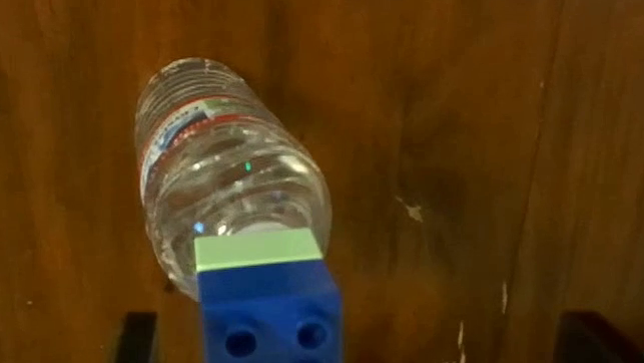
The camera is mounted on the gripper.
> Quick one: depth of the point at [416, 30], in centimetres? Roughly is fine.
40
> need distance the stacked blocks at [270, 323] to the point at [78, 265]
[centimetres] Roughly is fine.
26
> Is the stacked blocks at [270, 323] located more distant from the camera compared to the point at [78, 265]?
no
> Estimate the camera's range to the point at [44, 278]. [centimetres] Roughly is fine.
39
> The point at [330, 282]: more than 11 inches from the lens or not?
no
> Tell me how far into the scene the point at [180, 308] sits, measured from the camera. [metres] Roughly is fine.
0.41
